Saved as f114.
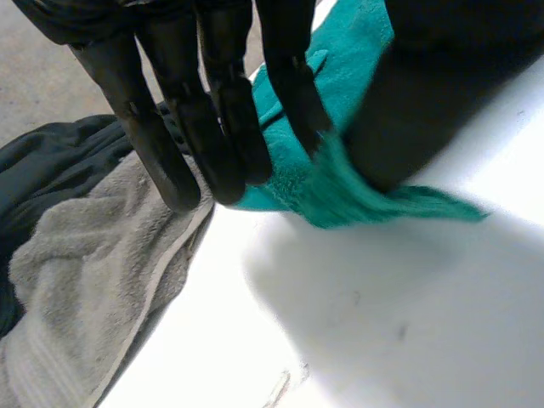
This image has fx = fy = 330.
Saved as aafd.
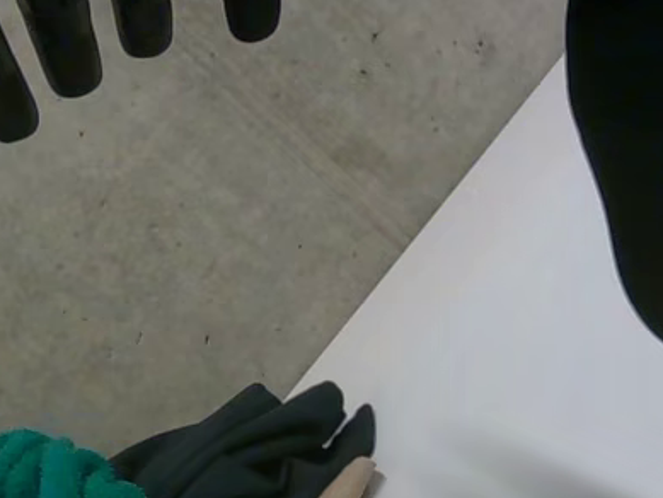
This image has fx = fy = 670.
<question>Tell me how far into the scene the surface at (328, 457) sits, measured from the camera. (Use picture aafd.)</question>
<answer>About 0.430 meters.</answer>
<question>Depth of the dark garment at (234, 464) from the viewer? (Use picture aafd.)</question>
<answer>Maybe 0.398 meters.</answer>
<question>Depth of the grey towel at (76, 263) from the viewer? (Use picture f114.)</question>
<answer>About 0.273 meters.</answer>
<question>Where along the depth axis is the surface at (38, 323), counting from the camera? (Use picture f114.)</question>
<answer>Its depth is about 0.249 meters.</answer>
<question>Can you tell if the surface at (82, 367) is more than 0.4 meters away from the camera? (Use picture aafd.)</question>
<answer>Yes</answer>
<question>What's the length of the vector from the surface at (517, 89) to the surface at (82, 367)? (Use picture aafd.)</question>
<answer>Around 0.536 meters, point to point.</answer>
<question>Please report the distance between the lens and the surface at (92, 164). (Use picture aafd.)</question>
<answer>Its depth is about 0.619 meters.</answer>
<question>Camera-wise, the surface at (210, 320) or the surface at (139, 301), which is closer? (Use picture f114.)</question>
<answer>The surface at (210, 320) is closer.</answer>
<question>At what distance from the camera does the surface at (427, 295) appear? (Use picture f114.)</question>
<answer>That's 0.119 meters.</answer>
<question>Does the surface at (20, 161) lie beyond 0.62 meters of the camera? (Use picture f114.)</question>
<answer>No</answer>
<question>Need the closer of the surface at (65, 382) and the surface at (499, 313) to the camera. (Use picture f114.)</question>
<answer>Pretty sure it's the surface at (499, 313).</answer>
